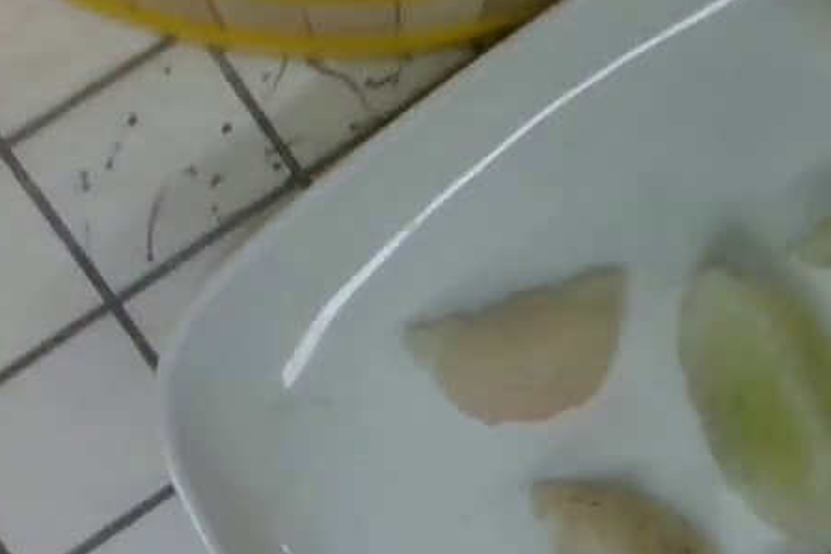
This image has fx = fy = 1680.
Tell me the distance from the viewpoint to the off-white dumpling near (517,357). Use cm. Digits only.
35.6
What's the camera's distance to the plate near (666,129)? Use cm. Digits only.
36.6
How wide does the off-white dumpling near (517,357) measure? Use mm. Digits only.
27
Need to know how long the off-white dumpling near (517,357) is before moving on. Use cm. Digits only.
4.0
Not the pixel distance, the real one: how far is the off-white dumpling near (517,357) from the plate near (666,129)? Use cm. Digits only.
5.9
